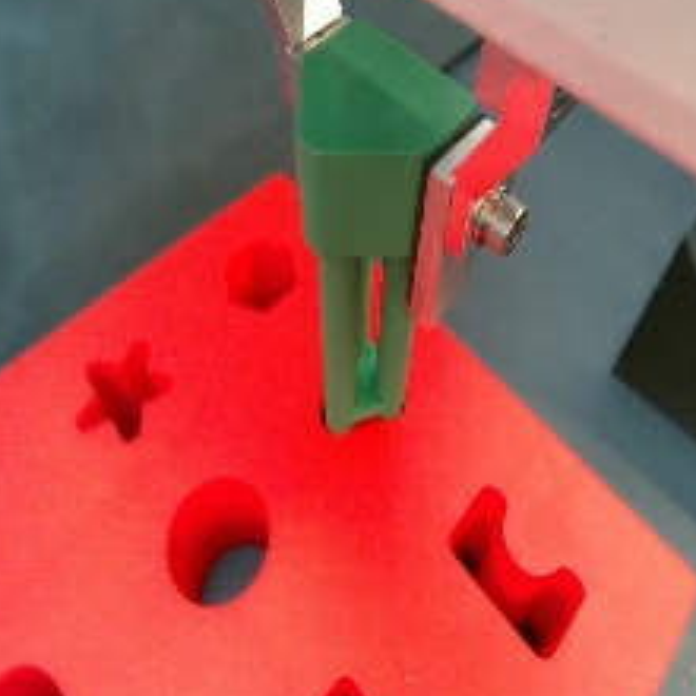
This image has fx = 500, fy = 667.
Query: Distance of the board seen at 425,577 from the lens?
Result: 6.6 inches.
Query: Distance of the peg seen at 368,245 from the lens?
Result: 5.0 inches.
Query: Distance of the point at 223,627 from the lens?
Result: 6.3 inches.
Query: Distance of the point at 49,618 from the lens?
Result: 6.3 inches.
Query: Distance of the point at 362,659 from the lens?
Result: 6.2 inches.
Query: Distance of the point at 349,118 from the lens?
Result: 4.6 inches.
